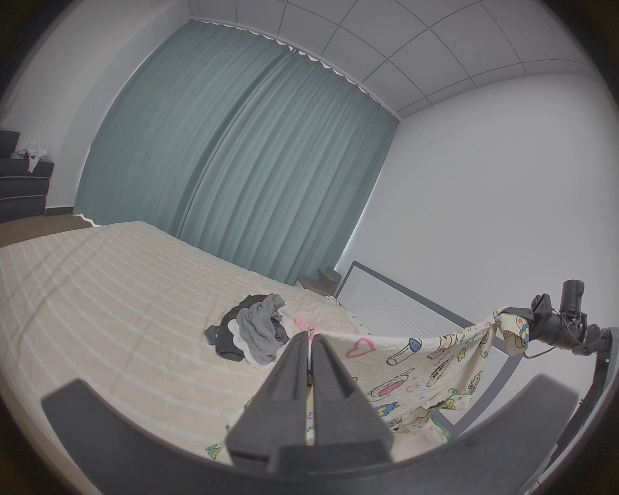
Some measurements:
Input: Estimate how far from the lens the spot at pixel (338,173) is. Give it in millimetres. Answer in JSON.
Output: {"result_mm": 1752}
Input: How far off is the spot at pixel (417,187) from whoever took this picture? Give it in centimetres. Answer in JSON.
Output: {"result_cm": 123.5}
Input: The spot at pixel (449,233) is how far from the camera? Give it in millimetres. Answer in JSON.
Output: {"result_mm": 852}
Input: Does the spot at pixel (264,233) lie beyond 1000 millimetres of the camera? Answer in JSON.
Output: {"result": true}
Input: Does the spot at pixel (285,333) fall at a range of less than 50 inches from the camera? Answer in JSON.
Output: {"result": true}
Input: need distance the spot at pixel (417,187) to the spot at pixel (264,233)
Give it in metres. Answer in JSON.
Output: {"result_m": 1.489}
